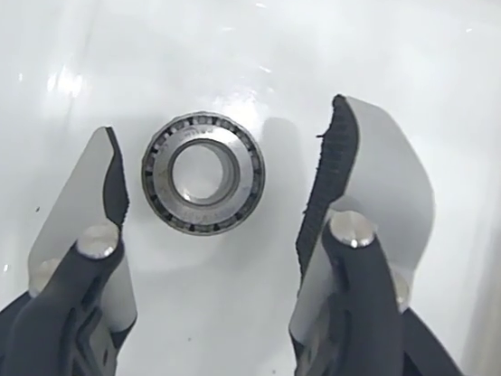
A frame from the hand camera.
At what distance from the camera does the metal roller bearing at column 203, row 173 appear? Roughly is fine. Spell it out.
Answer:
Five inches
